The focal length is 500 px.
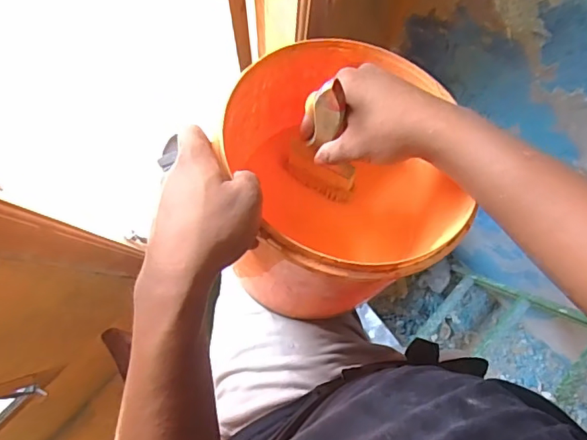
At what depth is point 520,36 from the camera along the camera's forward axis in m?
0.803

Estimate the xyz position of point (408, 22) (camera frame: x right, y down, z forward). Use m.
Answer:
(0.232, -0.394, 1.002)

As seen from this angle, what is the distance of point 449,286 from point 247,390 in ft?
4.857

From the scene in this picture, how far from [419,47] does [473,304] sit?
3.803ft

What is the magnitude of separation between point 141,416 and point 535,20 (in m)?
0.766

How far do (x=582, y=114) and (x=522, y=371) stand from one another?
131.5cm

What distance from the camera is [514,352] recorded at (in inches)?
74.30

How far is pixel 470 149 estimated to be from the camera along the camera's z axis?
1.139ft

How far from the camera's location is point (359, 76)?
39.1 cm

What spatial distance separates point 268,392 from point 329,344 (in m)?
0.078

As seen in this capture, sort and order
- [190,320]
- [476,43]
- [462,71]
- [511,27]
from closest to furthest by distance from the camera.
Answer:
[190,320]
[511,27]
[476,43]
[462,71]

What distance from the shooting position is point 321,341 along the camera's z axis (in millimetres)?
513

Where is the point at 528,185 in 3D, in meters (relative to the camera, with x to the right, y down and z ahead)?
(0.159, -0.023, 0.328)

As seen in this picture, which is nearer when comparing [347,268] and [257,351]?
[347,268]

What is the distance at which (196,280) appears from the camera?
0.306 meters

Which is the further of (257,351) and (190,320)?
(257,351)

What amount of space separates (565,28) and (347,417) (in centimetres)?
69.3

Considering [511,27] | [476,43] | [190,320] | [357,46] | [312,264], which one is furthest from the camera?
[476,43]

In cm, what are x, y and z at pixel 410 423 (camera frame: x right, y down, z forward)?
(6.5, 11.2, 26.9)

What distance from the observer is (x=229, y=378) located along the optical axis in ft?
1.677

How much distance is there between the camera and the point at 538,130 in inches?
36.66

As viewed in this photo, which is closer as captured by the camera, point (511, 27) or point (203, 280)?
point (203, 280)

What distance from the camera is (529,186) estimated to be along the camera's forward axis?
1.074 ft
